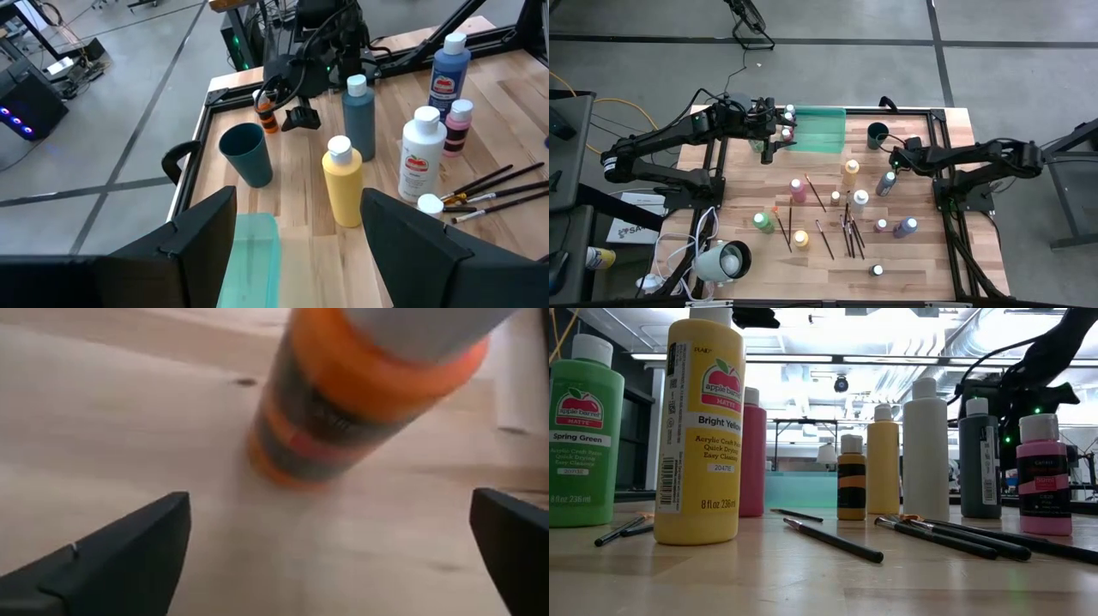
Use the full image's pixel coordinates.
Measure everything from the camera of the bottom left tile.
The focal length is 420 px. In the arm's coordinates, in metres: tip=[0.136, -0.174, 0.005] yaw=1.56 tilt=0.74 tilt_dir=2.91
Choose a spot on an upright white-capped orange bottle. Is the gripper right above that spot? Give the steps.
Upright white-capped orange bottle: pixel (362, 368)
Where the gripper would land: (316, 520)
Error right in the picture: about -0.010 m (measured parallel to the ground, though from here the point appears right of the landing spot)
Error up in the picture: about 0.011 m
Picture right, in the arm's axes = (cos(yaw), sin(yaw)) = (cos(1.56), sin(1.56)) = (0.011, 1.000)
Picture up, in the arm's axes = (-sin(yaw), cos(yaw)) = (-1.000, 0.011)
Move = error right * picture right + error up * picture up = -0.010 * (0.011, 1.000) + 0.011 * (-1.000, 0.011) = (-0.011, -0.010) m
Target = tip + move = (0.136, -0.174) + (-0.011, -0.010) = (0.125, -0.184) m
Distance to move = sqrt((-0.011)^2 + (-0.010)^2) = 0.015 m
Lined up (within 0.02 m)? 0.015 < 0.02, so yes
